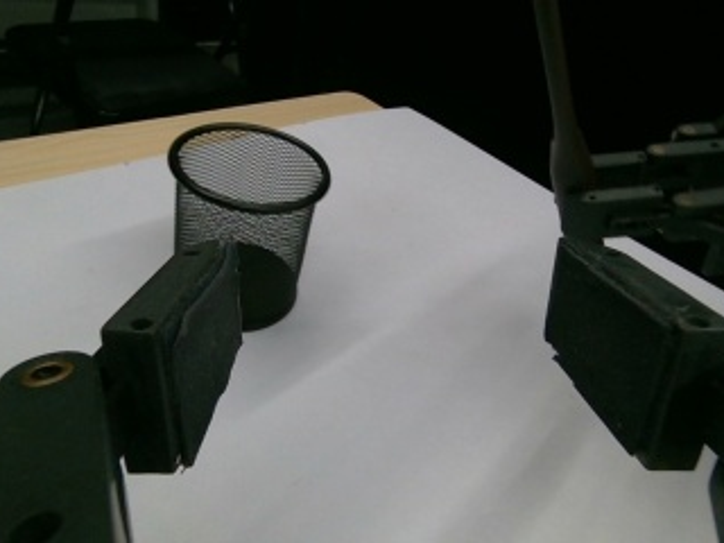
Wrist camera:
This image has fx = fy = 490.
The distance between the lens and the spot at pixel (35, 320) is 11.0 in.
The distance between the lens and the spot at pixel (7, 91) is 63.6 in.
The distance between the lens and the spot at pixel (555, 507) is 10.7 in.
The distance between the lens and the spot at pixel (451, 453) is 11.1 in.
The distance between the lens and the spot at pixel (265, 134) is 12.1 in.
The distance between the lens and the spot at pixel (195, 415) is 3.2 in.
